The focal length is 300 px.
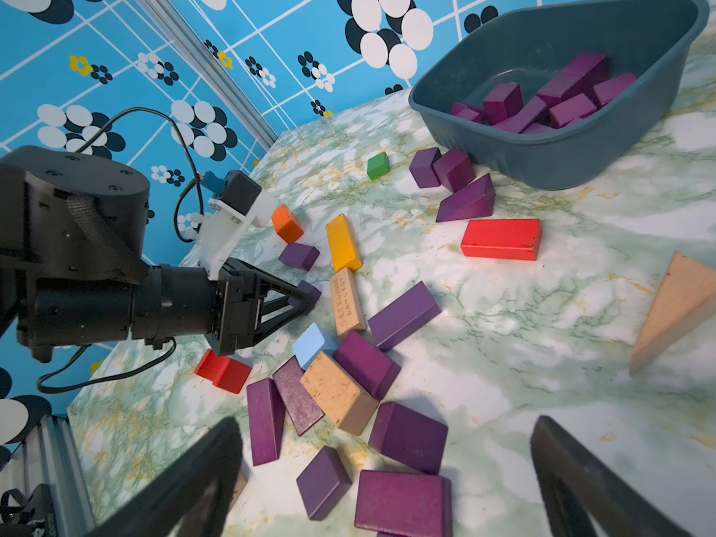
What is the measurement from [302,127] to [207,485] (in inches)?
29.47

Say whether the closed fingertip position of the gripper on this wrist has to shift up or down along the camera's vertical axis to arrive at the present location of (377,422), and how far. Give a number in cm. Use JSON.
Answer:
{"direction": "down", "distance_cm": 4.9}

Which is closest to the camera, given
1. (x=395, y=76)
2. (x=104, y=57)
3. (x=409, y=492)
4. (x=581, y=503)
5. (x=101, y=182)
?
(x=581, y=503)

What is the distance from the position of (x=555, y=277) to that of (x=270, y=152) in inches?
27.71

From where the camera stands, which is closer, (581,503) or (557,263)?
(581,503)

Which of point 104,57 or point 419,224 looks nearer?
point 419,224

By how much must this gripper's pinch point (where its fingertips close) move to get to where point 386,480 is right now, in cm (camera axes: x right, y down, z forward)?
(1.1, 7.4, 9.2)

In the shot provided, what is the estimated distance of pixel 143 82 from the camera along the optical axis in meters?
0.638

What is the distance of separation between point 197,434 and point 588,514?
35.8 cm

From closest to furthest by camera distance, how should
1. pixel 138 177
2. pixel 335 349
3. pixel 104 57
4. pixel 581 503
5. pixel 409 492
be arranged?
pixel 581 503
pixel 409 492
pixel 138 177
pixel 335 349
pixel 104 57

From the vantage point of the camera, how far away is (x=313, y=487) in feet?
0.696

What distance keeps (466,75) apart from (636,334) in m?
0.353

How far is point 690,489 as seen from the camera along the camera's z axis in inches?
5.05

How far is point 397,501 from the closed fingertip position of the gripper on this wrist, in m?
0.116

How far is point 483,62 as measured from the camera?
0.377 meters

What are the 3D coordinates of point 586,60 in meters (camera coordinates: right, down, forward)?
(0.225, -0.192, 0.276)

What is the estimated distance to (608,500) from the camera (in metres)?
0.060

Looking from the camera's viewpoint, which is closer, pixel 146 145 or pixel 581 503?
pixel 581 503

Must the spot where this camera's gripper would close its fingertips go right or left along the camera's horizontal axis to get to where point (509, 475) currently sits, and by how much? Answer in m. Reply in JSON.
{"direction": "right", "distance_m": 0.079}

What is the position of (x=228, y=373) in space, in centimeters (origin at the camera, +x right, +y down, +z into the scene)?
(-13.2, 10.1, 32.1)

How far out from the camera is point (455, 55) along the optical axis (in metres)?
0.371

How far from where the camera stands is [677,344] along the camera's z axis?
0.155m

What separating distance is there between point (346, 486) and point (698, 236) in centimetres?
27.7

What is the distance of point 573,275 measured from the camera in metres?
0.206

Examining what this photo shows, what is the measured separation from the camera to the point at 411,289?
0.261m

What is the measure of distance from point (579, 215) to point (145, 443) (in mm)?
499

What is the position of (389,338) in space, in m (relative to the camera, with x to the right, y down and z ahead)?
(0.027, 0.053, 0.248)
